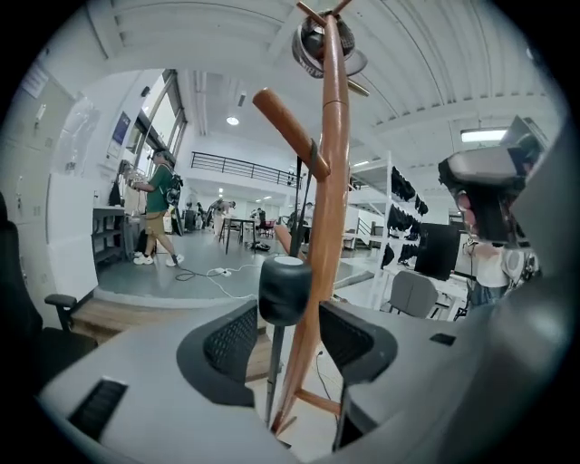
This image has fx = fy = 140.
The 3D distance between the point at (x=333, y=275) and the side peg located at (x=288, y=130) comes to 13.5 centimetres.
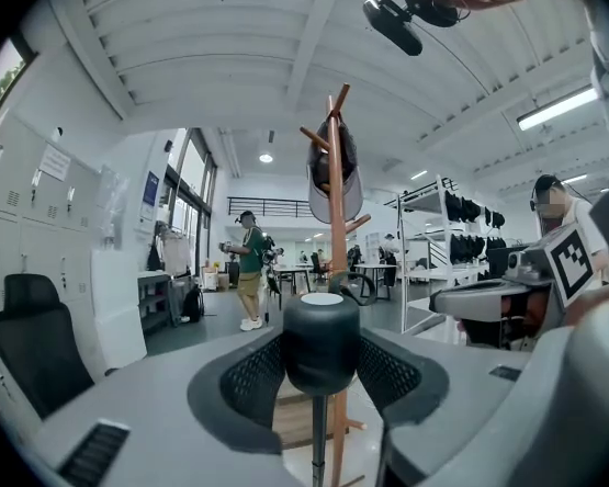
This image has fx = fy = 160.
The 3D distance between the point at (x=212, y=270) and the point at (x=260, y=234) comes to 336.2 centimetres.
